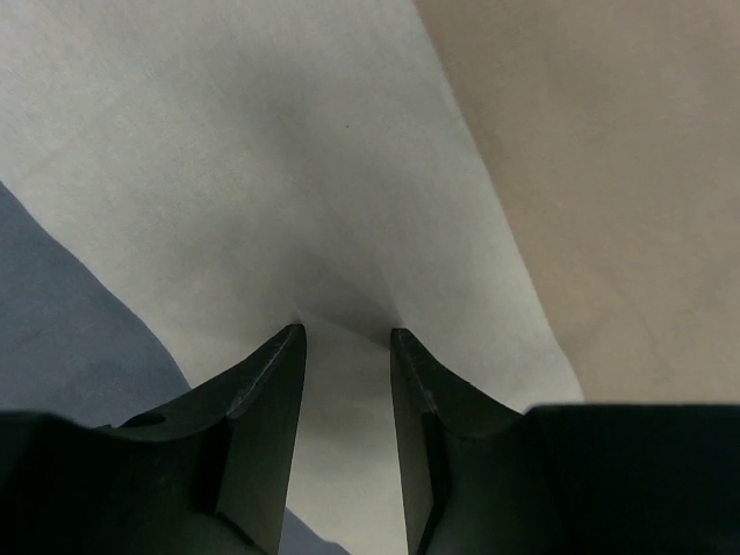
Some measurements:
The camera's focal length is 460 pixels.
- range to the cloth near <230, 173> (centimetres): 12
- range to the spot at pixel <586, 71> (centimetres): 12
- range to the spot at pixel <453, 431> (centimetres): 6
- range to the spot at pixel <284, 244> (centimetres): 13
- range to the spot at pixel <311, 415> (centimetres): 16
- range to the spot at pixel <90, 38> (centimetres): 10
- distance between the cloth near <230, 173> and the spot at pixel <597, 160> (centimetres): 10
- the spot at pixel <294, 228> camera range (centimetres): 13
